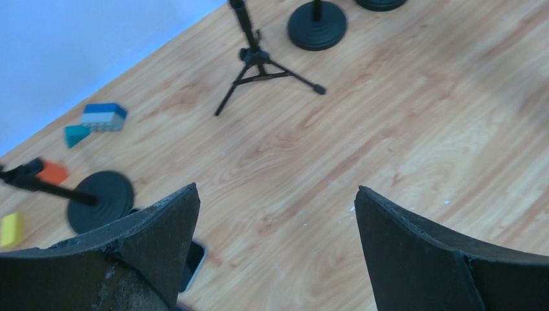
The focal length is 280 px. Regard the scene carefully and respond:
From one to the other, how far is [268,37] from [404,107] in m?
0.282

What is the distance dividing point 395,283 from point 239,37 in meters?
0.545

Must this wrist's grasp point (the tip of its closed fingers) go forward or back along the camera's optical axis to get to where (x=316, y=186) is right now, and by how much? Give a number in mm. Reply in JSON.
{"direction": "forward", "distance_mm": 264}

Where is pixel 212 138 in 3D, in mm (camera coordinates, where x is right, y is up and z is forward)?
(-114, 32, 473)

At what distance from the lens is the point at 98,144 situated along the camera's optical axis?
0.507 m

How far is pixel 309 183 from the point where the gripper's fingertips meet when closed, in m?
0.273

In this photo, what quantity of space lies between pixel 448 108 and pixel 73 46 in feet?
2.091

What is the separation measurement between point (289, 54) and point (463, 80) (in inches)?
11.49

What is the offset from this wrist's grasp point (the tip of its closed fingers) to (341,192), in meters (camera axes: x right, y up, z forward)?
(0.091, -0.032, 0.255)

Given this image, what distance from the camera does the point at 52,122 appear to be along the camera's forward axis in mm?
548

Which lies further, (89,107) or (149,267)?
(89,107)

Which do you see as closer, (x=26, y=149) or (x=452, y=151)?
(x=452, y=151)

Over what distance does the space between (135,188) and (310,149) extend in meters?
0.294

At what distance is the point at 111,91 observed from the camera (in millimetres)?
552

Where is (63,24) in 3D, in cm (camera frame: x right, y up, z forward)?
(-35.7, 22.1, 45.7)

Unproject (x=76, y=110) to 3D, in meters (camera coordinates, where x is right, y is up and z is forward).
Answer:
(-0.404, 0.095, 0.550)

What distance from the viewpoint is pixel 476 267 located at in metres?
0.060

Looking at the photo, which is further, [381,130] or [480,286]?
[381,130]

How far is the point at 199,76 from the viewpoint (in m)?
0.529

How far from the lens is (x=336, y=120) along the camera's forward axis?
0.448 m

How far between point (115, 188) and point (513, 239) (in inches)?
22.39

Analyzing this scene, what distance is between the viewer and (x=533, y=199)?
361 mm

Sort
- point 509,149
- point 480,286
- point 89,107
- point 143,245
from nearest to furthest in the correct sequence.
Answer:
point 480,286 → point 143,245 → point 509,149 → point 89,107

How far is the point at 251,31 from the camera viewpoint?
0.394 m

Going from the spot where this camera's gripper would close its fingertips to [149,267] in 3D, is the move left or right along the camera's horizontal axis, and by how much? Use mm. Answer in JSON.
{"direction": "left", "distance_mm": 41}

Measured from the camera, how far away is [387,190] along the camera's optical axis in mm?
395

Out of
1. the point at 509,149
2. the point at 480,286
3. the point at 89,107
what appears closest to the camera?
the point at 480,286
